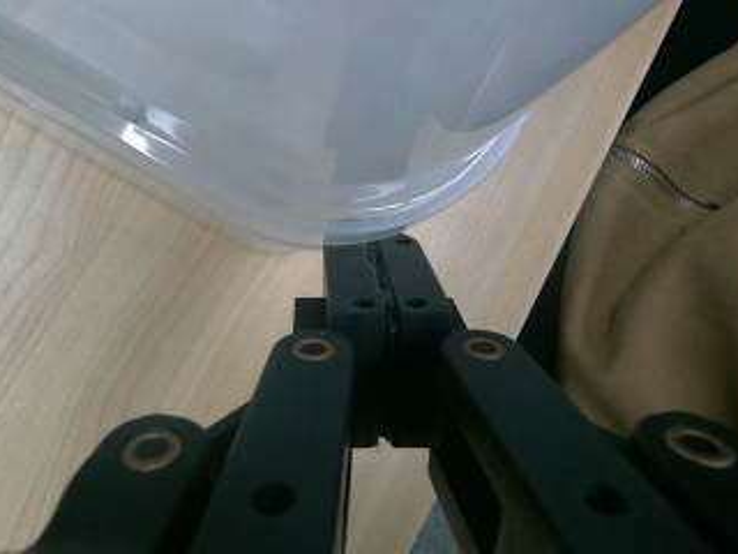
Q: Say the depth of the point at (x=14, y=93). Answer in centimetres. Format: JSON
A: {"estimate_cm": 18.0}
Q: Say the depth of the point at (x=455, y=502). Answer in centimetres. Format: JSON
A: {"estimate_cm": 7.7}
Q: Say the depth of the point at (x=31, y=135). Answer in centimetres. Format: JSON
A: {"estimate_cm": 18.1}
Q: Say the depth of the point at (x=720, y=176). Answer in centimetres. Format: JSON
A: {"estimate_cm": 29.2}
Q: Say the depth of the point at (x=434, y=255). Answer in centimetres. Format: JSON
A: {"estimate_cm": 22.5}
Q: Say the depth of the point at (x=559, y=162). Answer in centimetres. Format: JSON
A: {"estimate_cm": 24.3}
